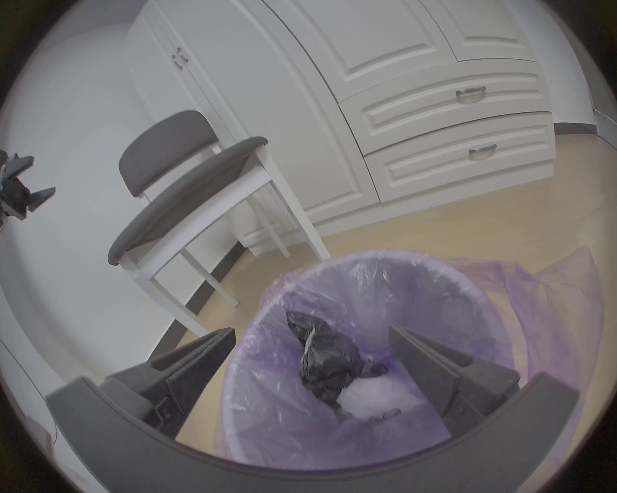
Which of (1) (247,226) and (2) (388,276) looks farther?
(1) (247,226)

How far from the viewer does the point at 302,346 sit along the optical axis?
7.06 inches

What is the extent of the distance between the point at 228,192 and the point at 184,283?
0.833 meters

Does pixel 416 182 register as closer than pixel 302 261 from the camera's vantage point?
Yes

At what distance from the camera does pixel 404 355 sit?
0.243ft

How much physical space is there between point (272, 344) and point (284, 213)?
629 millimetres

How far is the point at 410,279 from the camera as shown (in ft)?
0.469

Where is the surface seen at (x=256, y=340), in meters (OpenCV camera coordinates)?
(-0.058, 0.103, 0.166)

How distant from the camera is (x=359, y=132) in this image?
442mm

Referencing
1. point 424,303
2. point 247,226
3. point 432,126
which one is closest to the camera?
point 424,303

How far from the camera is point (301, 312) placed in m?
0.193

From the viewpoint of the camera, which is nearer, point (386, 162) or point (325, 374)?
point (325, 374)

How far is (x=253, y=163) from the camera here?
312 mm

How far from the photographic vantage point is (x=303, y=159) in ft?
1.819

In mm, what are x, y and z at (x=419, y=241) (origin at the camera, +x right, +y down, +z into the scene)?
(338, -18, 452)

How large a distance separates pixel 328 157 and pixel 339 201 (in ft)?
0.555

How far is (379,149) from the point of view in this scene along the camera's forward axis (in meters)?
0.459

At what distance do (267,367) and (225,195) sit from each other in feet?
0.921

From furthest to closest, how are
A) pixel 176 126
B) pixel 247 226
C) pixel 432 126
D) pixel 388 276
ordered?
pixel 247 226 > pixel 176 126 > pixel 432 126 > pixel 388 276

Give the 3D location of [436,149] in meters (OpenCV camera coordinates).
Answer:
(0.398, -0.303, 0.394)

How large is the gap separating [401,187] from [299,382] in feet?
1.985

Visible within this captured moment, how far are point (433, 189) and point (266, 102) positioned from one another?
2.120 feet

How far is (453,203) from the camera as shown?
0.472m
